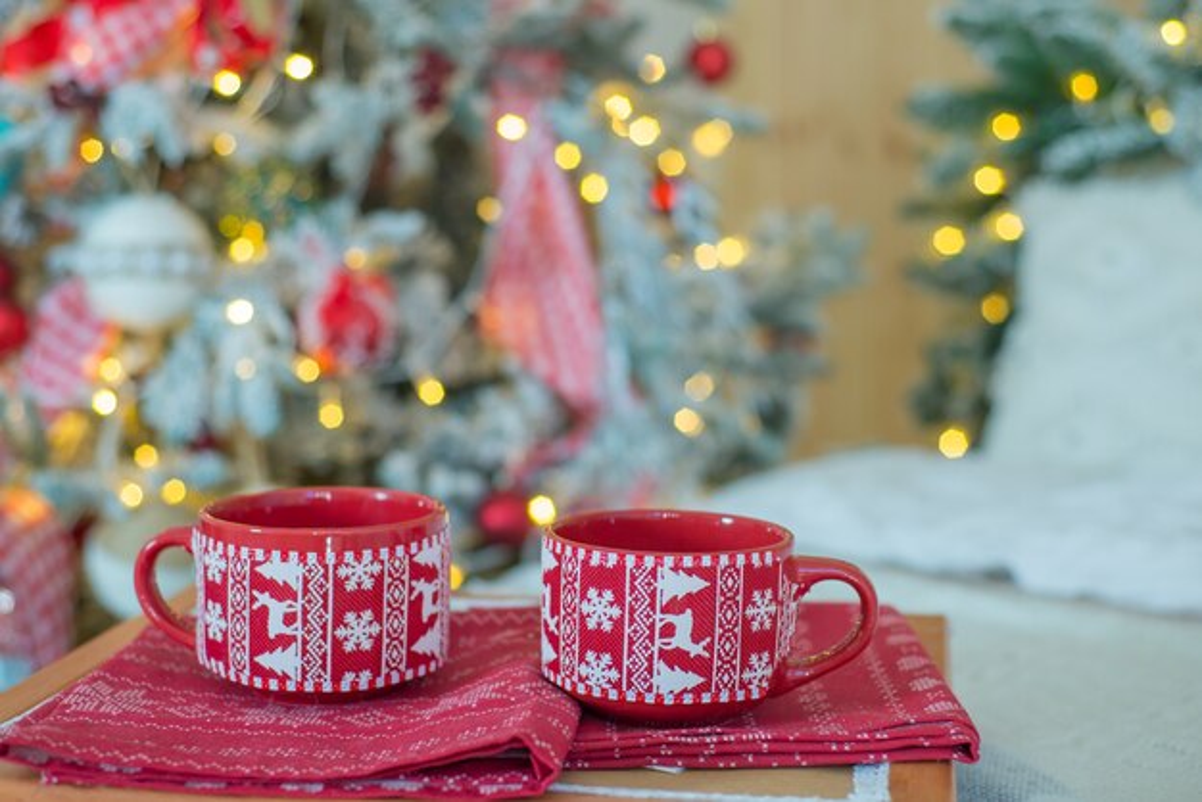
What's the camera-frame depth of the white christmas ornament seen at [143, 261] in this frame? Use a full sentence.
The estimated depth of the white christmas ornament seen at [143, 261] from the camera is 158.0 centimetres.
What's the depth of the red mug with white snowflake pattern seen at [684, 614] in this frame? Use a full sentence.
The estimated depth of the red mug with white snowflake pattern seen at [684, 614] from the camera is 96.7 centimetres.
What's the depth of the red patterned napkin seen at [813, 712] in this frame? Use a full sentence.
The estimated depth of the red patterned napkin seen at [813, 712] from the camera is 99.1 centimetres.
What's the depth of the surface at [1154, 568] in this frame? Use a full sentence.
The estimated depth of the surface at [1154, 568] from the camera is 130.2 centimetres.
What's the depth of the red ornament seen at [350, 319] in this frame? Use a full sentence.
The estimated depth of the red ornament seen at [350, 319] from the camera is 163.0 centimetres.
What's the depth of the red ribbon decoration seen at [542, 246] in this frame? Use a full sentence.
The estimated depth of the red ribbon decoration seen at [542, 246] from the camera is 177.5 centimetres.
